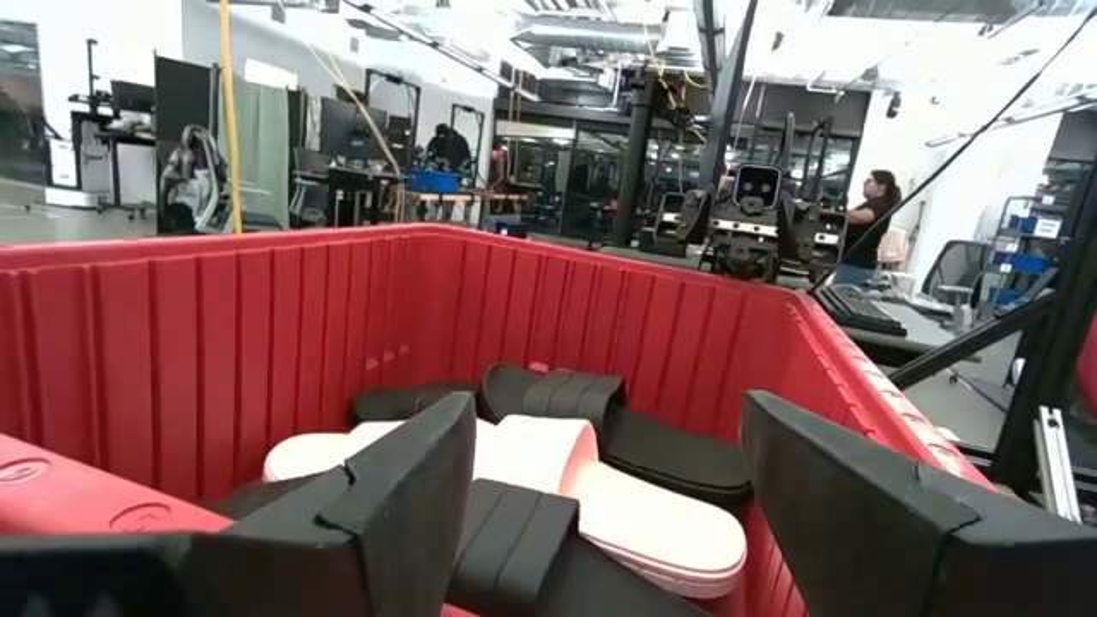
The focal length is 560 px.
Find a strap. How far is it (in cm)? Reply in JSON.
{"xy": [569, 395], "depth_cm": 49.4}
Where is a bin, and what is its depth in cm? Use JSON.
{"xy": [196, 345], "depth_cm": 37.7}
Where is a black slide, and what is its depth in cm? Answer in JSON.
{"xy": [691, 463], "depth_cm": 47.9}
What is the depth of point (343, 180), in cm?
405.6
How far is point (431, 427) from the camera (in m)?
0.086
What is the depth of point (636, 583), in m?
0.351
